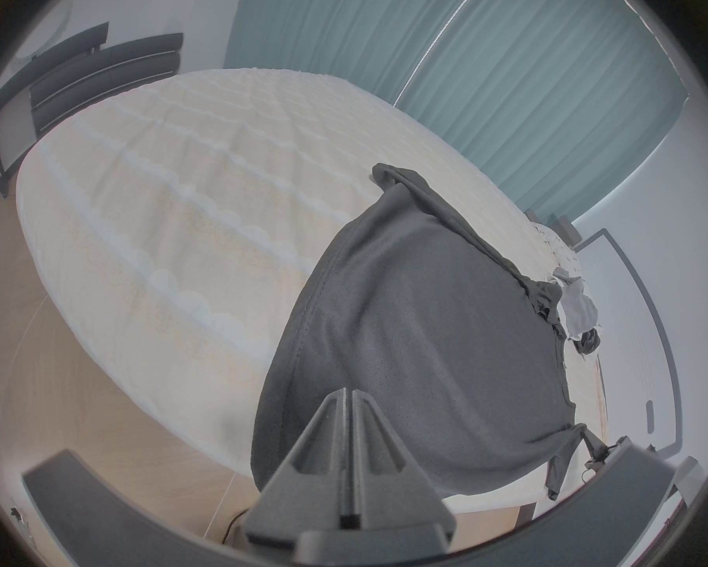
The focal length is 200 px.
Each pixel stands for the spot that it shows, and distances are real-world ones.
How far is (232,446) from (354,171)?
0.331 metres

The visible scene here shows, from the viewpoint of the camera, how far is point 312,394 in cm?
11.9

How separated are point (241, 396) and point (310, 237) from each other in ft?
0.454

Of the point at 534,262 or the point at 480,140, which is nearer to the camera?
the point at 534,262

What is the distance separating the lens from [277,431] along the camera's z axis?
0.323 feet

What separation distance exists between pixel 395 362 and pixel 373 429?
9.6 centimetres

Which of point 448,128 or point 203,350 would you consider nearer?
point 203,350

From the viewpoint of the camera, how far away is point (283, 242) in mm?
166

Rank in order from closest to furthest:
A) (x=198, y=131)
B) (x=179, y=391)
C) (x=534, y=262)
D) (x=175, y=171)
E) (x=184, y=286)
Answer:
(x=179, y=391) → (x=184, y=286) → (x=175, y=171) → (x=198, y=131) → (x=534, y=262)

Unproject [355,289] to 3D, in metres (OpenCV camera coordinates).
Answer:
(0.001, 0.005, 0.167)

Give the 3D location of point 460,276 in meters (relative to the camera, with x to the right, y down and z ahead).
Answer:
(0.143, -0.010, 0.257)

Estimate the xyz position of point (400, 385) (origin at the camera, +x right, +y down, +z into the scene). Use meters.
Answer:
(0.037, 0.079, 0.147)

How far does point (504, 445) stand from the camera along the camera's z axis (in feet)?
0.515

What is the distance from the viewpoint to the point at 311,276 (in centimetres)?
16.0

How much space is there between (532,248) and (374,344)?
0.898 meters

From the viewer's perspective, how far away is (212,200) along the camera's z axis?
0.152m

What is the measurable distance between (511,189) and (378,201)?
1.745 meters

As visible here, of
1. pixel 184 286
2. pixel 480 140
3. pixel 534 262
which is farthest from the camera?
pixel 480 140

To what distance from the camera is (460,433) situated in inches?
5.76

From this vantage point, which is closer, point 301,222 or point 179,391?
point 179,391

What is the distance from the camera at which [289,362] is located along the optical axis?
0.122m

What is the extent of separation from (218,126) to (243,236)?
0.682 feet

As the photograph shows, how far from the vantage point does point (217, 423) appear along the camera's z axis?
8.9 cm
